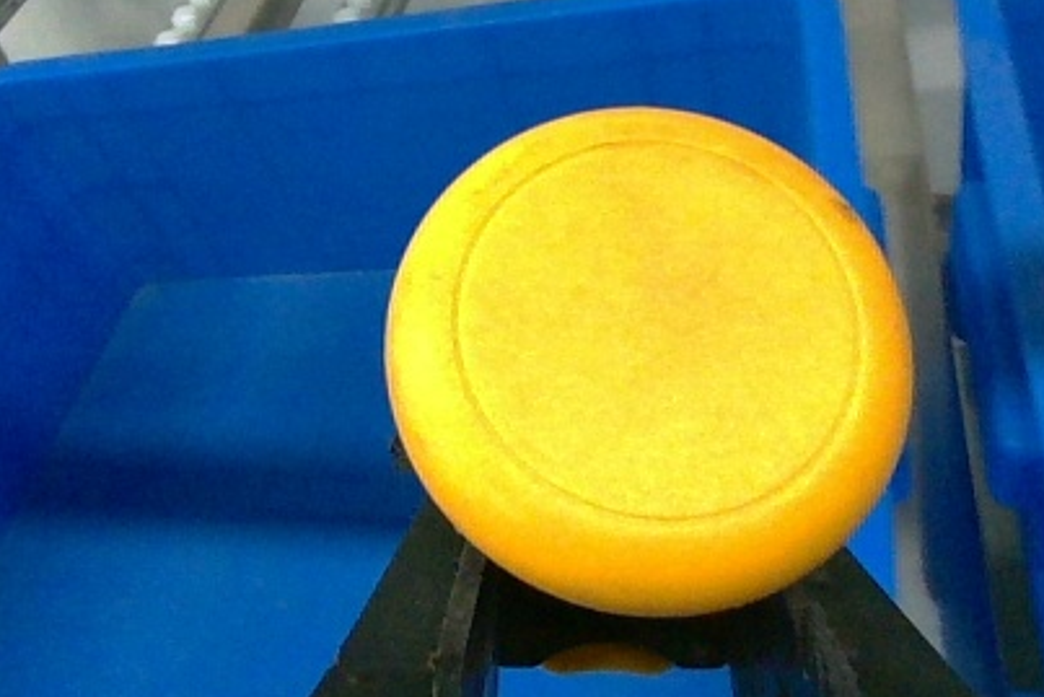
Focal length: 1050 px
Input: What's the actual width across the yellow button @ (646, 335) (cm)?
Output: 3.6 centimetres or so.
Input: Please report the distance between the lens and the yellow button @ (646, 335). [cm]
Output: The depth is 6.9 centimetres.
